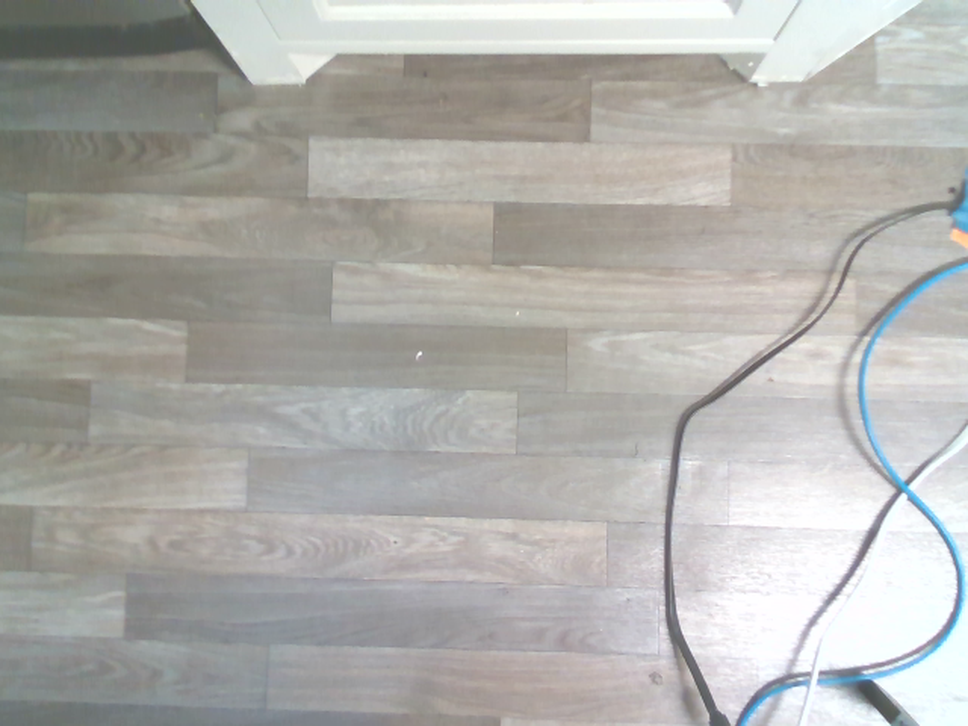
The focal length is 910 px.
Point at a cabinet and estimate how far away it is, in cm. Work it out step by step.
Pixel: (515, 31)
Edge pixels: (221, 43), (861, 43)
Size in pixels = 861 - 221 = 640 px
True size ≈ 63.3 cm
Distance from the camera = focal length * true size / size in pixels = 910 * 63.3 / 640 = 90.0 cm
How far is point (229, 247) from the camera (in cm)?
97.1
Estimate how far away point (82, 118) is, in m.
0.981
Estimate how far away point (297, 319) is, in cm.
96.6
